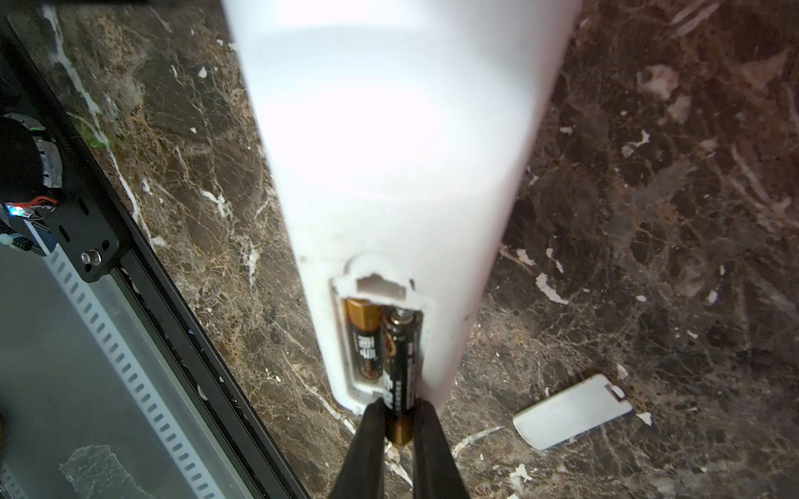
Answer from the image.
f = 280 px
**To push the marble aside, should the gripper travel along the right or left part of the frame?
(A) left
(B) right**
(B)

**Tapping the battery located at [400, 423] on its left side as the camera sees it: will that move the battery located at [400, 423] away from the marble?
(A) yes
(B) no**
(B)

